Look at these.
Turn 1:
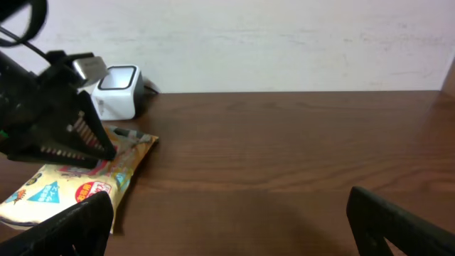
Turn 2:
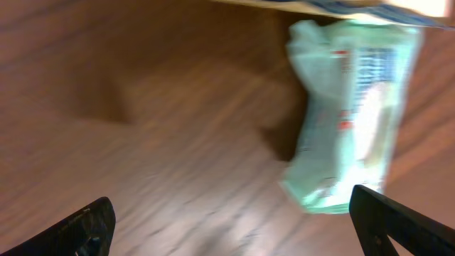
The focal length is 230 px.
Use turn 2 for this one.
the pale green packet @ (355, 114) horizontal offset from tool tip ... 0.063 meters to the right
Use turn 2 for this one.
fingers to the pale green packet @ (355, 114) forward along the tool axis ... 0.031 meters
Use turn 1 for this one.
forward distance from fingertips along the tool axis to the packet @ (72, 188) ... 0.154 meters
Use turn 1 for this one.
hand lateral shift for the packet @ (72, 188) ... 0.192 meters to the left
